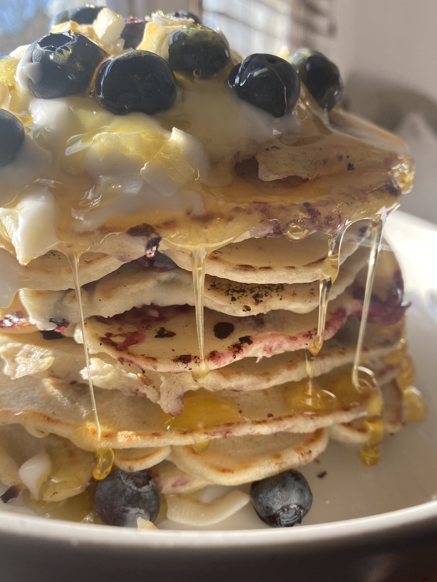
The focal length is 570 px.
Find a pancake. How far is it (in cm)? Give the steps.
Position in the image: (180, 292)
Endpoints: (22, 301), (353, 280)
Size in pixels = √((353 - 22)² + (301 - 280)²) = 332 px
True size ≈ 7.4 cm
Depth = focal length × true size / size in pixels = 570 × 7.4 / 332 = 12.7 cm
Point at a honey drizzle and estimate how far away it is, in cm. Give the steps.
Position in the image: (376, 403)
Endpoints: (369, 464), (373, 217)
Size in pixels = √((373 - 369)² + (464 - 217)²) = 247 px
True size ≈ 6.1 cm
Depth = focal length × true size / size in pixels = 570 × 6.1 / 247 = 14.1 cm
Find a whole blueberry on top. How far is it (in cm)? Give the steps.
Position in the image: (61, 64)
Endpoints: (25, 80), (101, 48)
Size in pixels = √((101 - 25)² + (80 - 48)²) = 82 px
True size ≈ 1.6 cm
Depth = focal length × true size / size in pixels = 570 × 1.6 / 82 = 11.1 cm
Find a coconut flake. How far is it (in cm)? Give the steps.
Position in the image: (204, 510)
Endpoints: (166, 513), (248, 502)
Size in pixels = √((248 - 166)² + (513 - 502)²) = 83 px
True size ≈ 1.8 cm
Depth = focal length × true size / size in pixels = 570 × 1.8 / 83 = 12.4 cm
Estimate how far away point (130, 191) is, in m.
0.106
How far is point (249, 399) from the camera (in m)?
0.135
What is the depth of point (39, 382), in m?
0.135
